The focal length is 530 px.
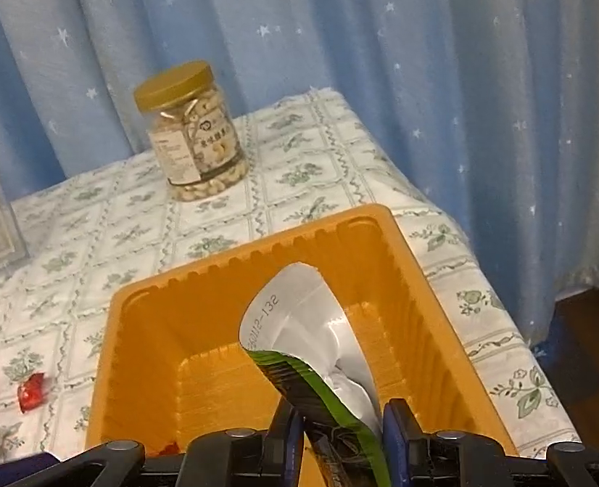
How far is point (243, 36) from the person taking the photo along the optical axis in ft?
2.60

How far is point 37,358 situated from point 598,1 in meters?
1.08

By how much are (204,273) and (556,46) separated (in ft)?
2.76

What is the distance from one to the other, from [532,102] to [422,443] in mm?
887

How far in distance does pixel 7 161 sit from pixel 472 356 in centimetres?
83.3

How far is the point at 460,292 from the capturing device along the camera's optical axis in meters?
0.38

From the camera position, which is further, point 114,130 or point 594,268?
point 594,268

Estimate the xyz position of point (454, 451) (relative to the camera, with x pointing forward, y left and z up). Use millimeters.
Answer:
(92, -28, -38)

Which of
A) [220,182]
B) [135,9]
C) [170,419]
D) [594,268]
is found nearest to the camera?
[170,419]

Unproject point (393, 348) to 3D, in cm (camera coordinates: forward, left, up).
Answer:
(35.3, -6.2, -6.9)

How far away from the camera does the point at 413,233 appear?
0.45 metres

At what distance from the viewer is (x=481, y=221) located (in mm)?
1072

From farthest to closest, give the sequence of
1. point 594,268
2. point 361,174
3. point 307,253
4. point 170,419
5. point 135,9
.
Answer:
point 594,268 > point 135,9 > point 361,174 > point 307,253 > point 170,419

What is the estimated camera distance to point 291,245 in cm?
38.5

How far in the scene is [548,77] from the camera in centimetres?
90.1

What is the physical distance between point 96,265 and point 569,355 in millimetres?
1082

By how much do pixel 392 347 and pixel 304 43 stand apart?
57.5 cm

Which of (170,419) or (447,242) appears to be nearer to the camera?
(170,419)

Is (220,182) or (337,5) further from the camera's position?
(337,5)

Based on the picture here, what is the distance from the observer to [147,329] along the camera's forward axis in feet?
1.27

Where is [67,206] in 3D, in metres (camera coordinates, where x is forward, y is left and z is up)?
(0.733, 0.333, 0.057)

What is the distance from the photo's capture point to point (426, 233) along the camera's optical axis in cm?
44.6

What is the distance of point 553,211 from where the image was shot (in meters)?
1.07
